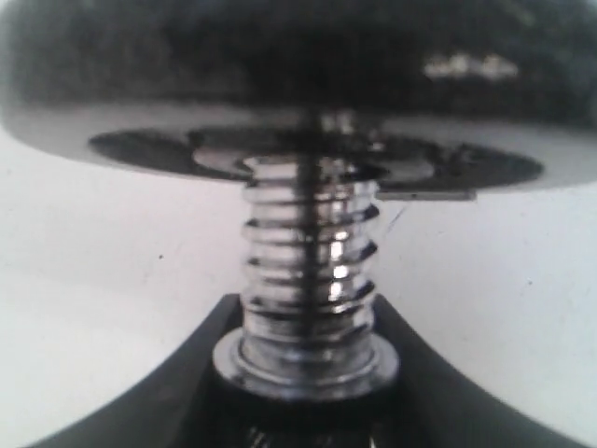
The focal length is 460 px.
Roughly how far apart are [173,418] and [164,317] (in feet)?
0.384

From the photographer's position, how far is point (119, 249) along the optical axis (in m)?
0.176

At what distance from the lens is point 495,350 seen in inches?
6.48

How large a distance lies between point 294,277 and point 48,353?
14.4cm

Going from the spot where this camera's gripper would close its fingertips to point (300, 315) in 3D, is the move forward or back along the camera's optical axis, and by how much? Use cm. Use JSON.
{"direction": "back", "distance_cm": 4.6}

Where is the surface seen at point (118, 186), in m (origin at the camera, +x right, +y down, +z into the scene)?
(-0.069, -0.007, 0.178)

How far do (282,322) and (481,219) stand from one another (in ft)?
0.390

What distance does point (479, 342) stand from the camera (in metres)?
0.165

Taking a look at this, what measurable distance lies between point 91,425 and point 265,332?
2.7 centimetres

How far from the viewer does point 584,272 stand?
6.49 inches

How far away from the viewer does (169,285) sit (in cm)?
17.4

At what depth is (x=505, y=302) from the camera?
0.166 metres

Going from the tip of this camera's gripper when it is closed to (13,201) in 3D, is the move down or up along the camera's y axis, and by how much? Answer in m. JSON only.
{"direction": "up", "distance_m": 0.033}

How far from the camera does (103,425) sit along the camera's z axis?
2.37 inches

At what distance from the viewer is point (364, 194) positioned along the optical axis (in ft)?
0.250

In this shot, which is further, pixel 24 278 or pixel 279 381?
pixel 24 278

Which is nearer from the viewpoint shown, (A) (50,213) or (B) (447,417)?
(B) (447,417)

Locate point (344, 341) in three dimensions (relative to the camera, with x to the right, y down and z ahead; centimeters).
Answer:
(0.8, 2.3, 7.5)

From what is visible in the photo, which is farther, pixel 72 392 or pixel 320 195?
pixel 72 392

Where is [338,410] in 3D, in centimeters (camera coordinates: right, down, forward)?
(0.6, 3.1, 6.8)

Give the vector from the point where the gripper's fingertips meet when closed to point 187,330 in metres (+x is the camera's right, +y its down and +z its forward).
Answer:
(-0.042, 0.016, 0.052)

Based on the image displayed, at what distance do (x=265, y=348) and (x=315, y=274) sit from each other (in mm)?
15

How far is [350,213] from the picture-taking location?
0.244 ft

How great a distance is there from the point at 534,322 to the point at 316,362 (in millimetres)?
123

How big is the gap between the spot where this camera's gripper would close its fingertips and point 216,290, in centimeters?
6.2
